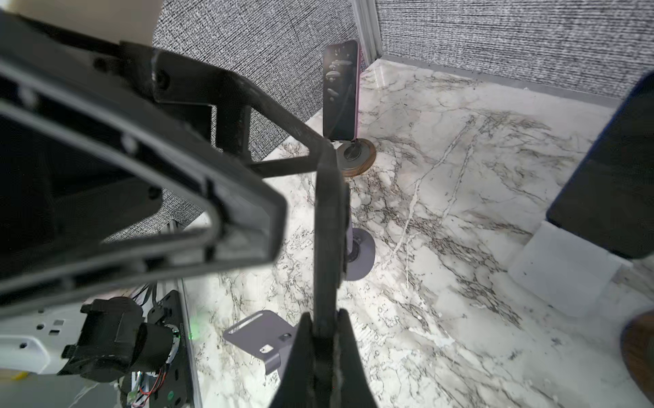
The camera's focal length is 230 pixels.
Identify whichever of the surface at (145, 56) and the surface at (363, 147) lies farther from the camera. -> the surface at (363, 147)
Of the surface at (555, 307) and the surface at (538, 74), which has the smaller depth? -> the surface at (555, 307)
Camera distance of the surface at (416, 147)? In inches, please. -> 16.7 in
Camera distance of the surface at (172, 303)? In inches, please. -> 17.5 in
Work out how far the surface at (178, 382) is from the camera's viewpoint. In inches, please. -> 14.0 in
